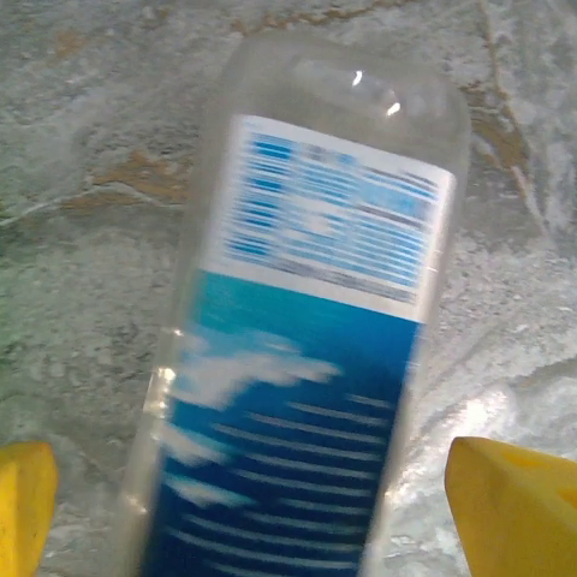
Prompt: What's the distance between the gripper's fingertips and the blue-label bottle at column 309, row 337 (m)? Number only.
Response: 0.03

